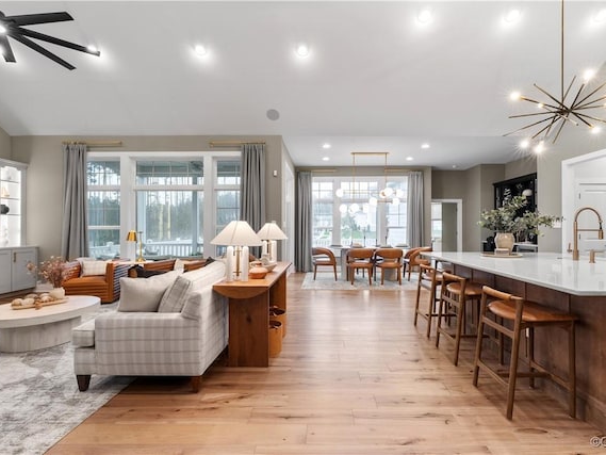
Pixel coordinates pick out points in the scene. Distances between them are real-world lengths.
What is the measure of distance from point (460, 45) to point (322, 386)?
4.58 m

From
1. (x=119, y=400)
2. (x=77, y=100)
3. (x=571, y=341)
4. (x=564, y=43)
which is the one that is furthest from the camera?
(x=77, y=100)

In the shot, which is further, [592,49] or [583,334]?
[592,49]

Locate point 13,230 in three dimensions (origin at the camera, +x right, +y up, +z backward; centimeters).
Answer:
(-532, -6, -637)

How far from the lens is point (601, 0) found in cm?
391

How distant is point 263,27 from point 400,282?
16.9ft

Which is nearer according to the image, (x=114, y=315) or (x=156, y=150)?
(x=114, y=315)

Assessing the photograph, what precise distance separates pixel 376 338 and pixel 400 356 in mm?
514

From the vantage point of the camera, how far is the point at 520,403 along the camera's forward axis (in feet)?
7.16

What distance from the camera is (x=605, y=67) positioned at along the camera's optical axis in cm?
458

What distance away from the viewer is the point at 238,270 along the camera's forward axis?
9.67 ft

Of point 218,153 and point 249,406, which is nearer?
point 249,406

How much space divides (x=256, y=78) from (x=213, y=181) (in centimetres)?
221

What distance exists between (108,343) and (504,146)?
772 centimetres

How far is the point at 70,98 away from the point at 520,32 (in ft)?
22.6

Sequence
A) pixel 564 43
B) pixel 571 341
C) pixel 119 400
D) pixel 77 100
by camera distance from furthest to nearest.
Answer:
1. pixel 77 100
2. pixel 564 43
3. pixel 119 400
4. pixel 571 341

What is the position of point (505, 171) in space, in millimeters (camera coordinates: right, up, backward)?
(5390, 1500, -8660)

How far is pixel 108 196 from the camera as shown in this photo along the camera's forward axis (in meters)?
6.62

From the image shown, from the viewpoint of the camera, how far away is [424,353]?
3.09 meters

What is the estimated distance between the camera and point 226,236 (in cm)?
284

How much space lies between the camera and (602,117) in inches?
181

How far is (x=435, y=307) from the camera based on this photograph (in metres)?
4.23

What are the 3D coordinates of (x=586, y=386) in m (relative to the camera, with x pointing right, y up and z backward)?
(1.74, -0.97, -1.98)
